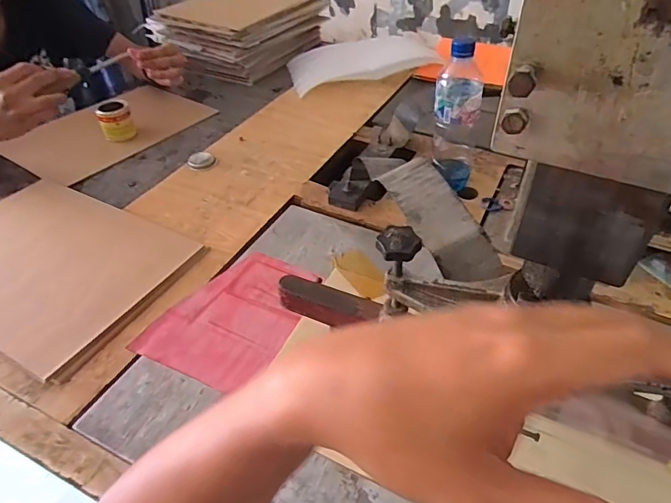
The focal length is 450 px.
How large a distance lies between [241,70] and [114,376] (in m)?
0.797

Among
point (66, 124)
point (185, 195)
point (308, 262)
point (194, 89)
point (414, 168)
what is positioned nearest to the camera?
point (414, 168)

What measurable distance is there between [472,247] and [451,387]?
0.276 metres

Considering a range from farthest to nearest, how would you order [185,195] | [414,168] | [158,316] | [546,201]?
[185,195]
[158,316]
[414,168]
[546,201]

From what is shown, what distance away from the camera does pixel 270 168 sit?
800 mm

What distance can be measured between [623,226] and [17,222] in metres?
0.747

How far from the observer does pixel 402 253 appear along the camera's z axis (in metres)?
0.349

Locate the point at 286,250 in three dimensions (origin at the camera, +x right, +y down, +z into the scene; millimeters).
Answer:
(-67, -1, 642)

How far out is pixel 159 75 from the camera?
865mm

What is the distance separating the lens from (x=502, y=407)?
16.0cm

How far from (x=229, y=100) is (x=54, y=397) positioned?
70.2cm

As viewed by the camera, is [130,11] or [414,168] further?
[130,11]

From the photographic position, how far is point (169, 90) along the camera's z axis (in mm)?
992

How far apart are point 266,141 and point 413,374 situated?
0.767m

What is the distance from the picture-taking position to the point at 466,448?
0.160 meters

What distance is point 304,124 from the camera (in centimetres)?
92.0

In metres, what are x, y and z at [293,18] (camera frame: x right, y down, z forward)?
(-0.103, -0.583, 1.148)

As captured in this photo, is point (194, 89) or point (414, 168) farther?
point (194, 89)

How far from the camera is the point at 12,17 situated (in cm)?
103.0

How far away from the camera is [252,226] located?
68.1 centimetres

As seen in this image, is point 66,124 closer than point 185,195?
No

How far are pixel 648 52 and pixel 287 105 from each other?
86.1 cm

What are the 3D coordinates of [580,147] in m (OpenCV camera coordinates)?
(0.121, -0.052, 0.216)
